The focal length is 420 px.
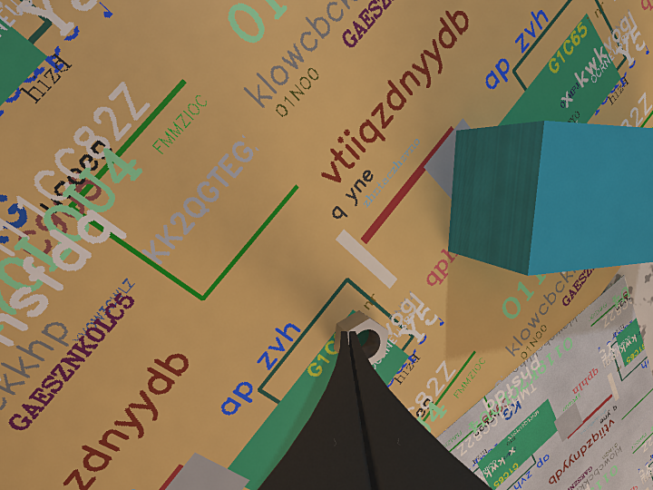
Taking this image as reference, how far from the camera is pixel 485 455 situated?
8.64 inches

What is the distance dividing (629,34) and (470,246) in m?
0.140

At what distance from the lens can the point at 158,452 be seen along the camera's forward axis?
0.507ft

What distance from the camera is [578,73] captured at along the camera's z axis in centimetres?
19.6

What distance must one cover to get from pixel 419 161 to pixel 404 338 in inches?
3.07

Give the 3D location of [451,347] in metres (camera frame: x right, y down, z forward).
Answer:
(0.059, 0.049, 0.198)

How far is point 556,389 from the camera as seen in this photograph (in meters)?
0.231

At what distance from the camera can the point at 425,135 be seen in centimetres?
17.2

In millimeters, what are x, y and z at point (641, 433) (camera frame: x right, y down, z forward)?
(205, 122, 270)

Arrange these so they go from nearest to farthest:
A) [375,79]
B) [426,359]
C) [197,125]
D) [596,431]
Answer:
[197,125] < [375,79] < [426,359] < [596,431]

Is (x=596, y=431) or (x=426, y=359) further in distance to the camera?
(x=596, y=431)

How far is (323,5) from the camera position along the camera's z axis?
147mm

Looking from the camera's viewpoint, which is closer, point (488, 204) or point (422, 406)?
point (488, 204)

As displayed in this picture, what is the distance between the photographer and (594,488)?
0.858ft

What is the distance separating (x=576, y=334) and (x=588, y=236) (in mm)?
100

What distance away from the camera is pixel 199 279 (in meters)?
0.149

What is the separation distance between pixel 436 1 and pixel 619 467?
0.299 metres
